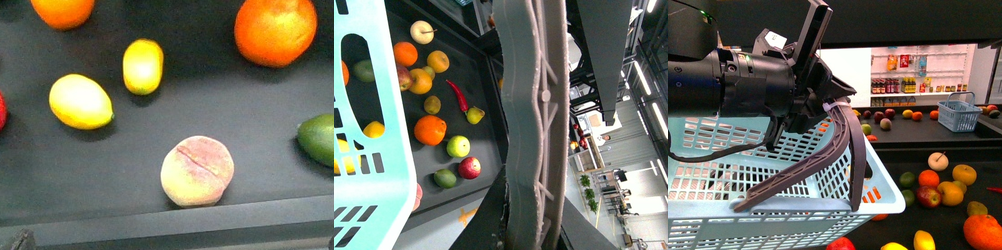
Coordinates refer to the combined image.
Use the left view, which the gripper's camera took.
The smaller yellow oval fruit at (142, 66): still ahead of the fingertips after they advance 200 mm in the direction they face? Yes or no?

Yes

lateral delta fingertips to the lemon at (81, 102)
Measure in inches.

left: 4

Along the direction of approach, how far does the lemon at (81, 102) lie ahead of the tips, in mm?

356

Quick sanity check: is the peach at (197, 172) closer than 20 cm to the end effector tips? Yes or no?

No

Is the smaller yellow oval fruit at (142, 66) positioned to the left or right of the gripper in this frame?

left

